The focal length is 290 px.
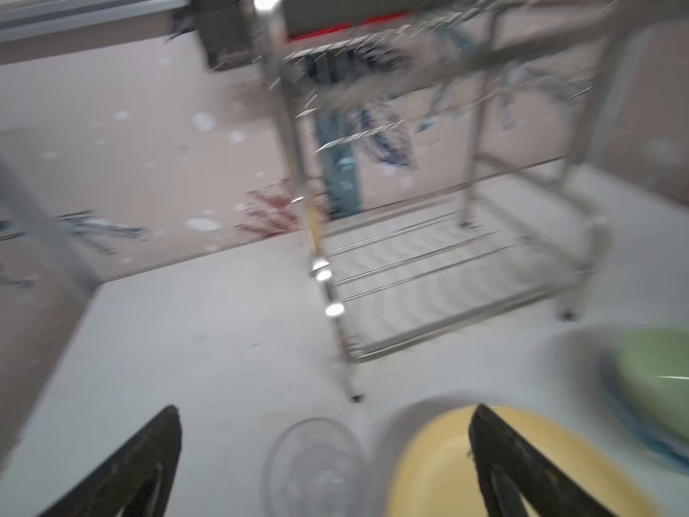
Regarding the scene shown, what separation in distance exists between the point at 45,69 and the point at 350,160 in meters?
0.54

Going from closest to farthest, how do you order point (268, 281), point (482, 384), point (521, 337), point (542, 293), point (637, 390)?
point (637, 390) < point (482, 384) < point (521, 337) < point (542, 293) < point (268, 281)

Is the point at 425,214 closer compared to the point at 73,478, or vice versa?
the point at 73,478

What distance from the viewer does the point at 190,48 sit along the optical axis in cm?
46.0

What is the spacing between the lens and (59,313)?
552 millimetres

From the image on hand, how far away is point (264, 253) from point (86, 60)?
415mm

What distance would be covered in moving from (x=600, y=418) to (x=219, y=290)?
1.853ft

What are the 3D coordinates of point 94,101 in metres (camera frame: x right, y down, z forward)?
(-0.423, -0.247, 0.455)

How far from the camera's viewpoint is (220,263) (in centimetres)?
60.3

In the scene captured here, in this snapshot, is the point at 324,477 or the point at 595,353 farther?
the point at 595,353

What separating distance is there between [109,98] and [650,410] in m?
0.80

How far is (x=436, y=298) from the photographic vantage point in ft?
1.59

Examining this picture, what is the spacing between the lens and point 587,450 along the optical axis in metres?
0.26

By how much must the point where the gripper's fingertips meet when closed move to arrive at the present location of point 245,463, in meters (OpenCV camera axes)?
(-0.106, 0.169, 0.233)

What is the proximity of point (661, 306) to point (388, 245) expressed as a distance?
15.70 inches

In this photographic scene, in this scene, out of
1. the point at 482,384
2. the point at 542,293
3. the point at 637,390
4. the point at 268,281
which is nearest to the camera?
the point at 637,390

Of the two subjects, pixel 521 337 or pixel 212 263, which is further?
pixel 212 263

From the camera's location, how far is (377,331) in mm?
448

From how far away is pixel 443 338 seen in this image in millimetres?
431

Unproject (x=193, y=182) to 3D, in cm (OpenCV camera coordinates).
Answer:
(-31.0, -14.6, 57.3)

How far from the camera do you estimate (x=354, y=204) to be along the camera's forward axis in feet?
2.32

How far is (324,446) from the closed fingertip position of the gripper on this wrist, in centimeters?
28.6

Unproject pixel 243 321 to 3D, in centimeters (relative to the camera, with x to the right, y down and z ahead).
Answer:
(-17.0, 9.9, 48.0)

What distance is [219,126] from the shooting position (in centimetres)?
53.6

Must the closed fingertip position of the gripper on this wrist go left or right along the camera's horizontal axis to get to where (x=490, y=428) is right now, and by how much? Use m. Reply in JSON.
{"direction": "right", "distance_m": 0.049}

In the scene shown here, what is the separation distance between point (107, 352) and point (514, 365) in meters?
0.61

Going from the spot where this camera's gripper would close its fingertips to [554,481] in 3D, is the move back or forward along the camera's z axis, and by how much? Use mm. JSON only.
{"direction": "back", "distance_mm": 26}
